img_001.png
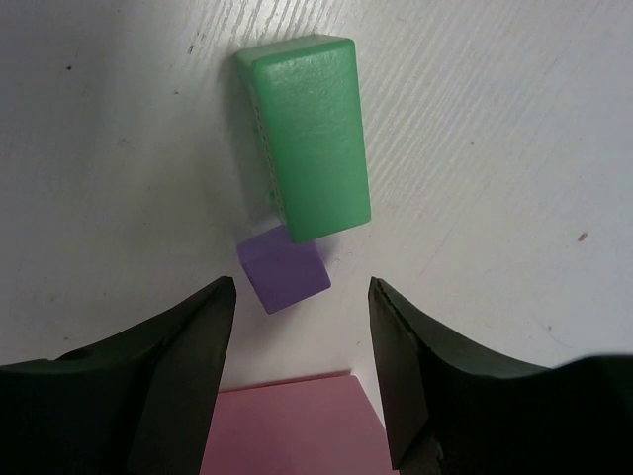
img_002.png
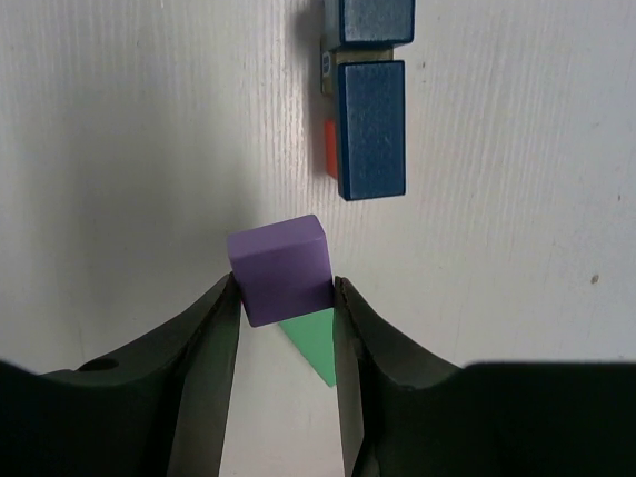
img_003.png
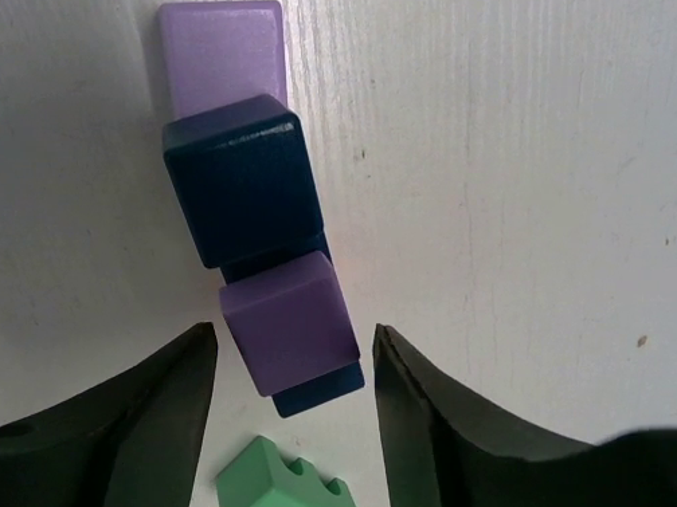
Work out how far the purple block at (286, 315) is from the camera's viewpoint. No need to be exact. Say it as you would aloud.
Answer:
one hundred thirty-one millimetres
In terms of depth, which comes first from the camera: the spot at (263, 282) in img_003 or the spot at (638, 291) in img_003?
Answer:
the spot at (263, 282) in img_003
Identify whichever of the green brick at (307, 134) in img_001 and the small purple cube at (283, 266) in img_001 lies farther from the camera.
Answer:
the small purple cube
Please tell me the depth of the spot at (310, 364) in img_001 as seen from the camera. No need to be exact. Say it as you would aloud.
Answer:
two hundred six millimetres
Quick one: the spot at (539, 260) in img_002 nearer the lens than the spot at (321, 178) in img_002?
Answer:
no
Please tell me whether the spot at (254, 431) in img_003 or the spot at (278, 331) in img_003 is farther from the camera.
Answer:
the spot at (254, 431) in img_003
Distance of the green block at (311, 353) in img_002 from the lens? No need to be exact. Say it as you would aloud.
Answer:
two hundred thirty-three millimetres
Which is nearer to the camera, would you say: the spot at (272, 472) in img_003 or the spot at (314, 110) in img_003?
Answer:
the spot at (314, 110) in img_003
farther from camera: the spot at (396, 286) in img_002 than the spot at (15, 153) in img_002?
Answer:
yes
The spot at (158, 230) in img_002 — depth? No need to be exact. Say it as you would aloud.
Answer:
two hundred thirty millimetres
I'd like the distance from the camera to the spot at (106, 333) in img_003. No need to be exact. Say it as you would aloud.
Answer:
one hundred eighty-two millimetres
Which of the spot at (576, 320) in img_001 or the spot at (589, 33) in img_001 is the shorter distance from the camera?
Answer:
the spot at (589, 33) in img_001
